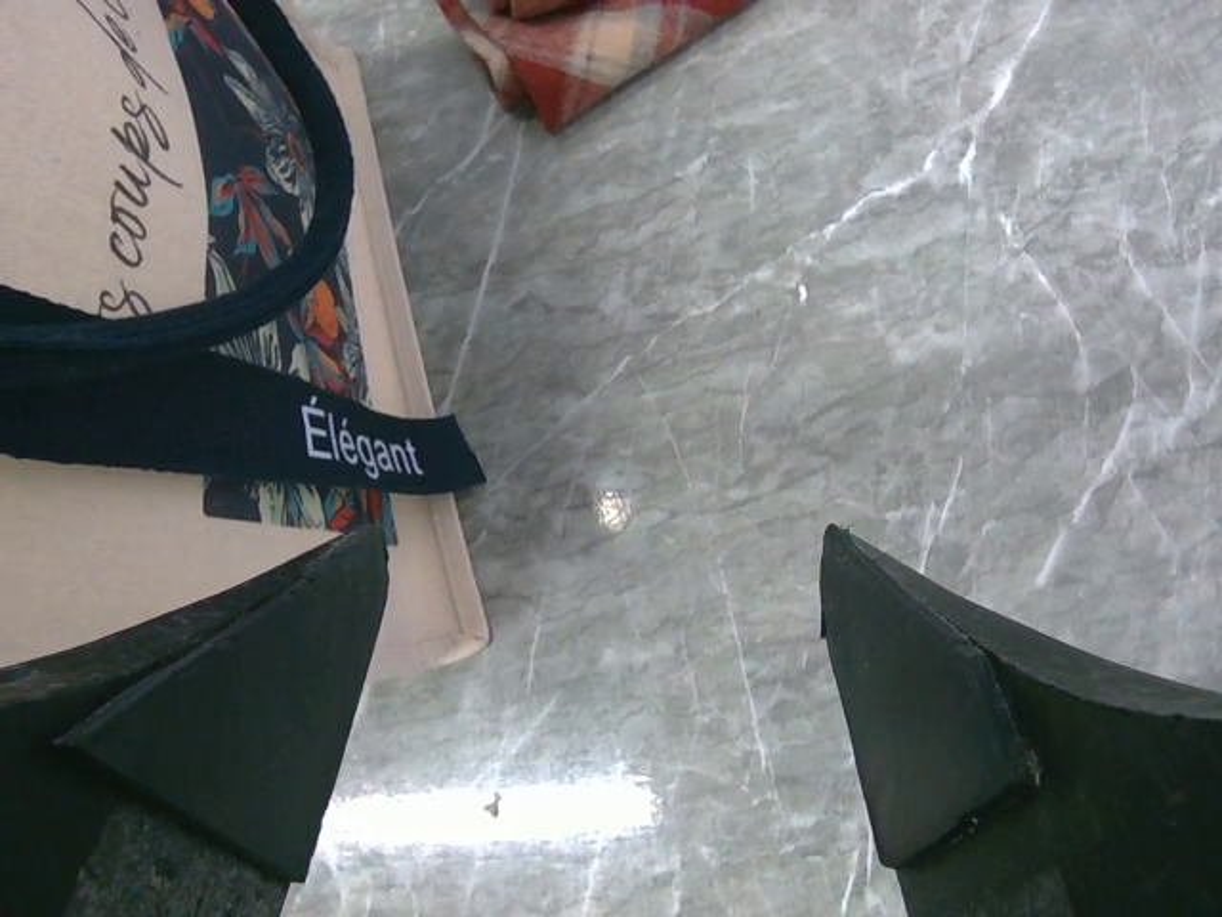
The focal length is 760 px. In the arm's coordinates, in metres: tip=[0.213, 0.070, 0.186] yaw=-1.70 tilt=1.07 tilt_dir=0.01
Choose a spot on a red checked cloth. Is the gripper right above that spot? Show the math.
Red checked cloth: pixel (562, 62)
Spot straight below the gripper: (716, 570)
Offset right in the picture ≈ -0.067 m
Offset up in the picture ≈ 0.242 m
Picture right, in the arm's axes = (cos(yaw), sin(yaw)) = (cos(-1.70), sin(-1.70)) = (-0.129, -0.992)
Picture up, in the arm's axes = (-sin(yaw), cos(yaw)) = (0.992, -0.129)
Move = offset right * picture right + offset up * picture up = -0.067 * (-0.129, -0.992) + 0.242 * (0.992, -0.129) = (0.249, 0.035) m
Goal = tip + move = (0.213, 0.070) + (0.249, 0.035) = (0.462, 0.105) m
Length of the move = sqrt(0.249^2 + 0.035^2) = 0.251 m
Lined up (within 0.02 m)? 0.251 >= 0.02, so no
